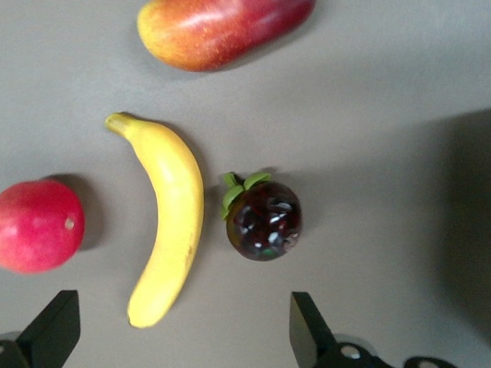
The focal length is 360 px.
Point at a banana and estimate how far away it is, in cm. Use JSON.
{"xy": [170, 164], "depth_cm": 27.4}
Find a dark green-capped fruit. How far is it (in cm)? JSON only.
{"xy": [262, 212], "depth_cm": 25.4}
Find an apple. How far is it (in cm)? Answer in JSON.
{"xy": [32, 226], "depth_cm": 26.8}
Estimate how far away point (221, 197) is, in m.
0.309
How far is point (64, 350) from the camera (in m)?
0.135
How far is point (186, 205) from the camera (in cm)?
27.8
